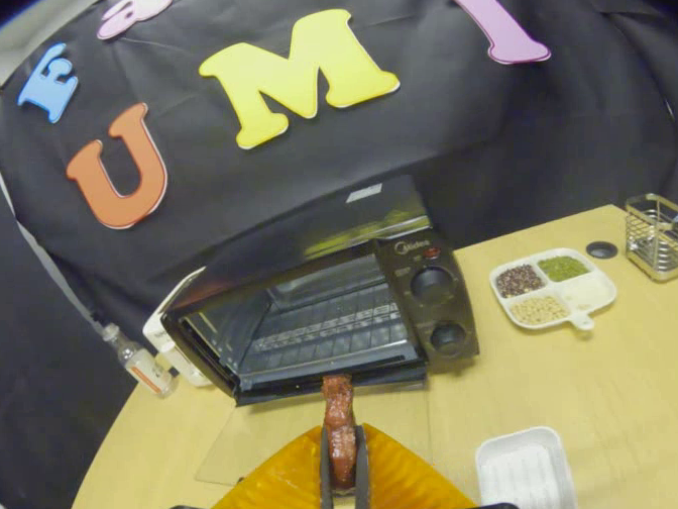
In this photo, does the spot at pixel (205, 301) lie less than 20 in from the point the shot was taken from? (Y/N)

Y

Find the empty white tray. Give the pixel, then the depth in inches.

(528, 478), 6.5 in

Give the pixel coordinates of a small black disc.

(602, 250)

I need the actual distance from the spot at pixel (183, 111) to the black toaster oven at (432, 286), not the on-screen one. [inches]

27.4 in

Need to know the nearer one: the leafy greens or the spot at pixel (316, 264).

no leafy greens visible

